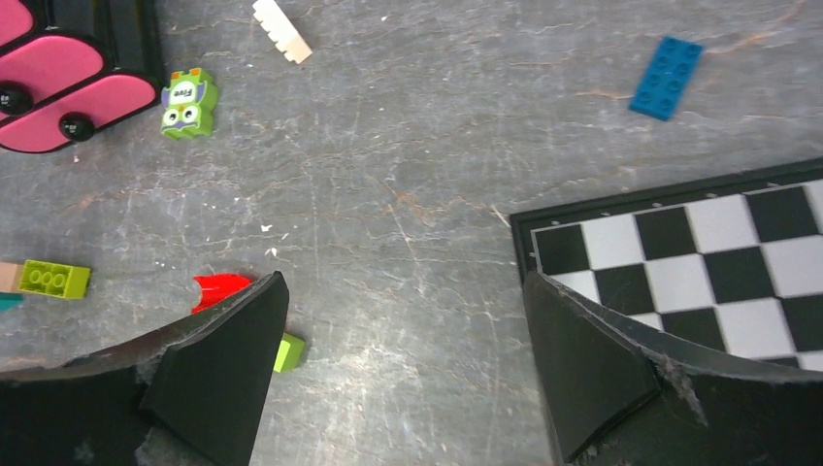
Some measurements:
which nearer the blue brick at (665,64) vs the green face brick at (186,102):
The blue brick
